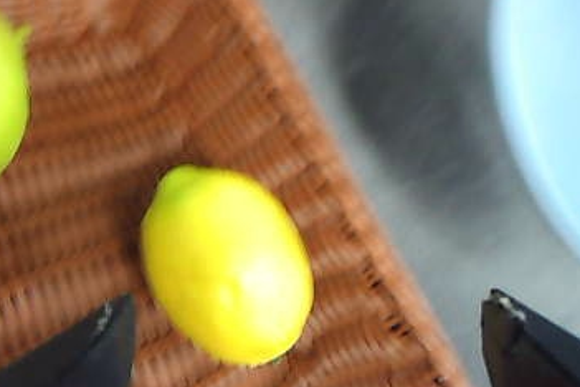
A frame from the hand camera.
Would turning the camera right reduce the error in centring the basket seen at (x=382, y=316)?
yes
To slide the basket seen at (x=382, y=316) toward the centre of the photo, which side of it should I push, left or right?
right
